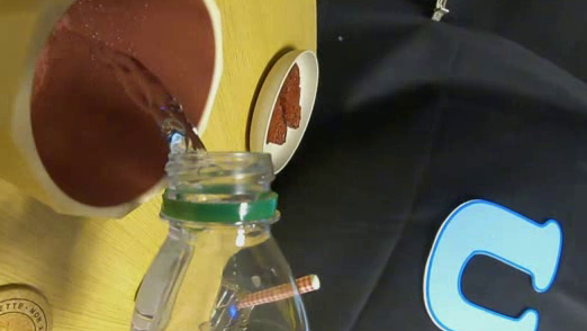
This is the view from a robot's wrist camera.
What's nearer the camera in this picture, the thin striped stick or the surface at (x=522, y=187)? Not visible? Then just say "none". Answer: thin striped stick
